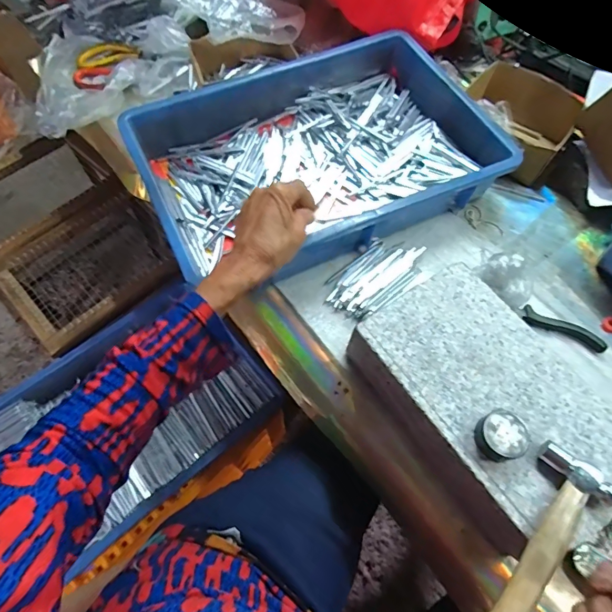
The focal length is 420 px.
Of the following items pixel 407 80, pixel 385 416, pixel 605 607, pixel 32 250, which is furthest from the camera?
pixel 32 250

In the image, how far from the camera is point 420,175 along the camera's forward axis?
22.23 inches

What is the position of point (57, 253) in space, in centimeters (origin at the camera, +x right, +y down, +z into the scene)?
(-60.3, -12.8, 102.2)

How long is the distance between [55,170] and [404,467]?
55.46 inches

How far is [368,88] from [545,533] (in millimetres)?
619

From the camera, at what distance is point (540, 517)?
0.329m

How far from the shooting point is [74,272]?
3.556 ft

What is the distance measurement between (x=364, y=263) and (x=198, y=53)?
17.26 inches

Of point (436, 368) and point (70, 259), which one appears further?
point (70, 259)

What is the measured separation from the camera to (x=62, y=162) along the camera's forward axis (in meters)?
1.334

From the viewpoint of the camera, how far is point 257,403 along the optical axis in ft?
2.221

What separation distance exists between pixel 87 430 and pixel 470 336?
335 mm

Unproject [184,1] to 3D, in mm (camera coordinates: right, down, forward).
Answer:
(-177, -443, 612)

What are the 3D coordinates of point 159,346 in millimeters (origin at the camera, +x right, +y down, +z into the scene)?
(-113, 32, 325)

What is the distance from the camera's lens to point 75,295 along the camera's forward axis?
1.128 meters

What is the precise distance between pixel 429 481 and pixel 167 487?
1.257 ft

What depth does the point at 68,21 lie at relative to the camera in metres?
0.820

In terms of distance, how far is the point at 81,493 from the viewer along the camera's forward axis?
280 millimetres

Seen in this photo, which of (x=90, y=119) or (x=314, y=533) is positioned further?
(x=90, y=119)

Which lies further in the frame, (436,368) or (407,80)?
(407,80)

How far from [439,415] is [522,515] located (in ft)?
0.315

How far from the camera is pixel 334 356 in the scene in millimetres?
474

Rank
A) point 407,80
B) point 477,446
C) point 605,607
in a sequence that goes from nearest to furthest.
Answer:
point 605,607 < point 477,446 < point 407,80
